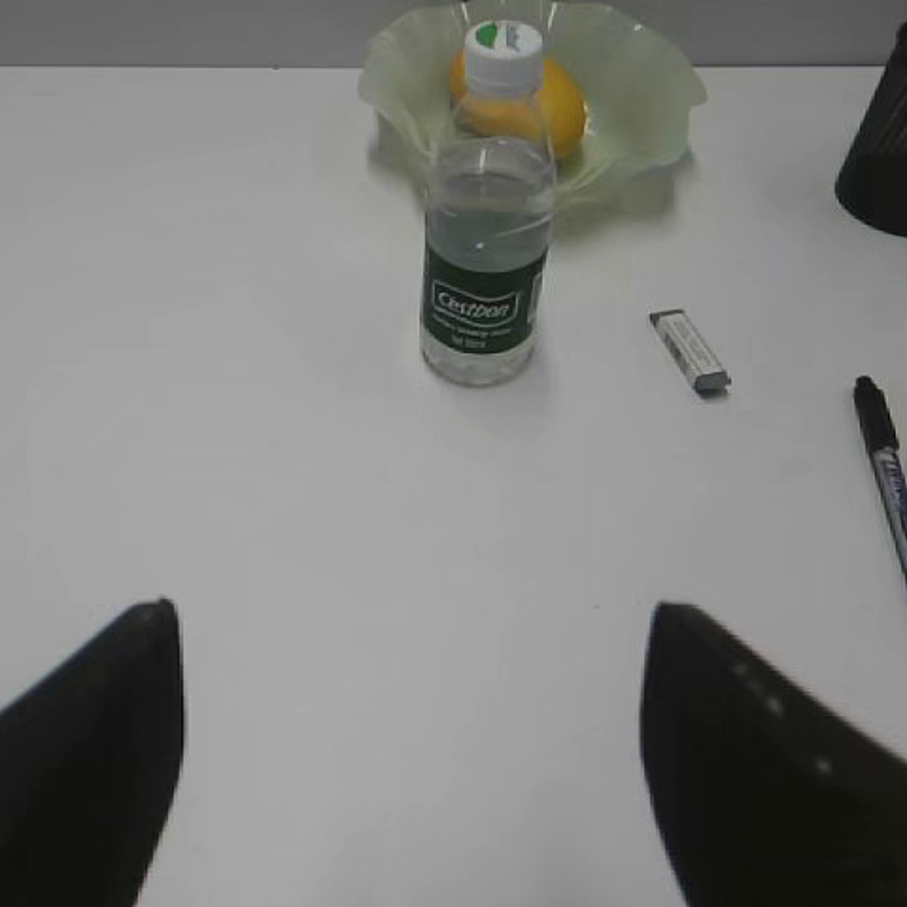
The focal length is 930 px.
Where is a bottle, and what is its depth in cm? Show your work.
Pixel: (492, 178)
Opposite edges: (427, 199), (553, 206)
Apparent size = √((553 − 427)² + (206 − 199)²) = 126 px
Real size ≈ 5.6 cm
Distance = focal length × real size / apparent size = 930 × 5.6 / 126 = 41.3 cm
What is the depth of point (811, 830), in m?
0.076
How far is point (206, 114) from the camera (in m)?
0.639
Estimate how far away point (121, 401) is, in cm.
46.6
